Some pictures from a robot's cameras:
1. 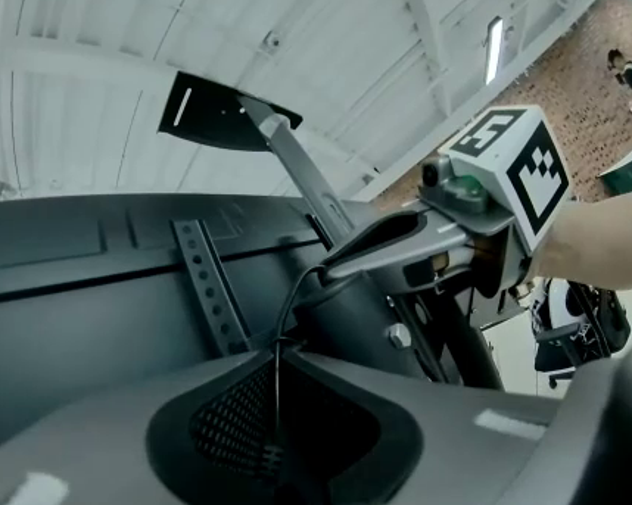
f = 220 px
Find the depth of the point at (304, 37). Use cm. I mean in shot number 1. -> 112.8
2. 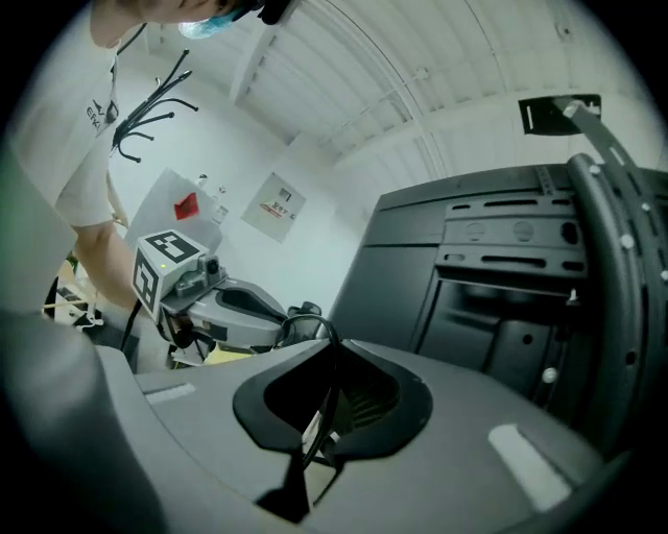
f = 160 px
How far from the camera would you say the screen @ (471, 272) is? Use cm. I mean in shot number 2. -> 17.1
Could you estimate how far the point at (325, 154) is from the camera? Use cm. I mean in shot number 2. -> 175.6
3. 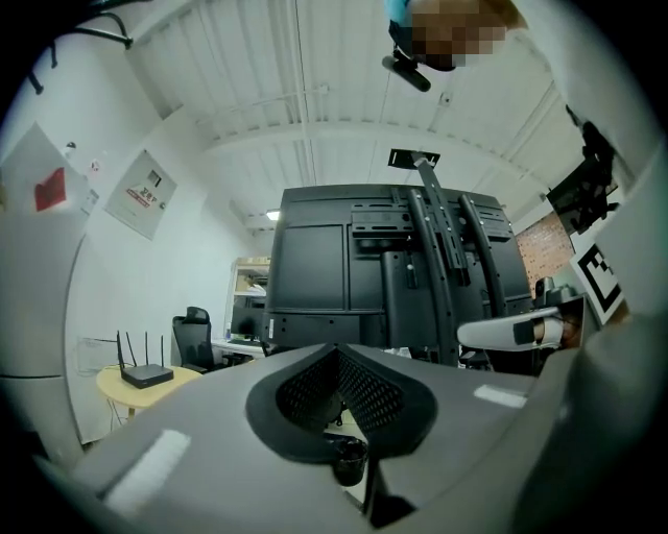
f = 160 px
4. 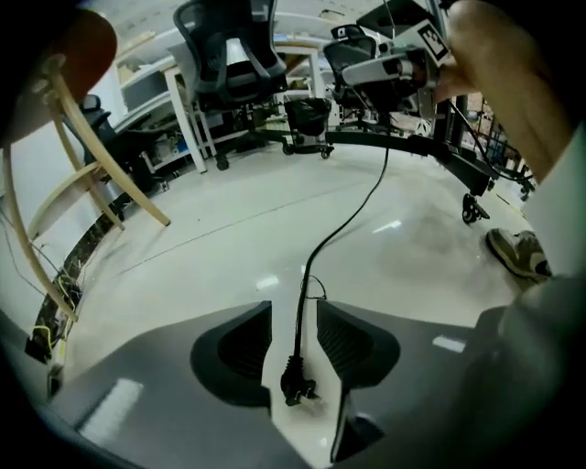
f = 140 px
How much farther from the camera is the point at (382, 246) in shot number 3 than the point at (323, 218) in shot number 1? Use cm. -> 31.6
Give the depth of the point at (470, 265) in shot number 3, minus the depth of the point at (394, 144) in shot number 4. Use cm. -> 10.5
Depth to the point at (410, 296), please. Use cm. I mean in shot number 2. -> 29.7
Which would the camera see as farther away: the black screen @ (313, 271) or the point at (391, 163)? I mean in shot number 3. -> point at (391, 163)
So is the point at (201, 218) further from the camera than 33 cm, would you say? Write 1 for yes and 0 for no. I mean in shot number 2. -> 1
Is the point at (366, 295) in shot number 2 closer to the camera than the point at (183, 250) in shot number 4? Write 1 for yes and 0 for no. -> 0
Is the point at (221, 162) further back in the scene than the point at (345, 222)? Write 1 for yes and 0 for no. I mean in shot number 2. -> 0
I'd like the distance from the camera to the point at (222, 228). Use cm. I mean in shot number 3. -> 200.1
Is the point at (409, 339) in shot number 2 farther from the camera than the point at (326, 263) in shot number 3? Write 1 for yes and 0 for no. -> 0
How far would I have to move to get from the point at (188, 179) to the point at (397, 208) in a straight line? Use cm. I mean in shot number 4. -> 108.8
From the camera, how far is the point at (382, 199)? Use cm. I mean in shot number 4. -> 27.2
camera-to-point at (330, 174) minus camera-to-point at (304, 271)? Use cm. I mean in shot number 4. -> 22.8
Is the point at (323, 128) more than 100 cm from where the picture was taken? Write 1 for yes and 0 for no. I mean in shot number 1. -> 1
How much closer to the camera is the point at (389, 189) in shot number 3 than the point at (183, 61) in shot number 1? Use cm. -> 19.8
